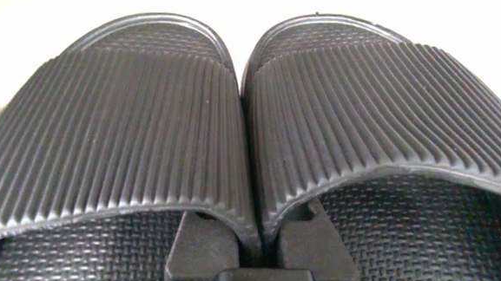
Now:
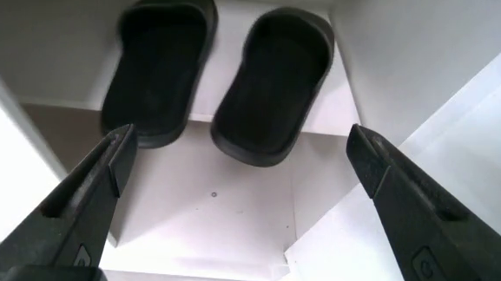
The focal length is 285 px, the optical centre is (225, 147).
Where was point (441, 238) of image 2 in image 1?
on the gripper
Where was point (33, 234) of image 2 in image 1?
on the gripper
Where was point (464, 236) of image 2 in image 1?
on the gripper
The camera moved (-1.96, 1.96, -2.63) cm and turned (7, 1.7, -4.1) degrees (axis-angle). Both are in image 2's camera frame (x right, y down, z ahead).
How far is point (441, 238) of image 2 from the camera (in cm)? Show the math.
In image 1: it moves with the camera, so can't triangulate
Depth ≈ 7.6 cm
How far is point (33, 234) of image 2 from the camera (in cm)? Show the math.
In image 1: it moves with the camera, so can't triangulate
Depth ≈ 6.9 cm
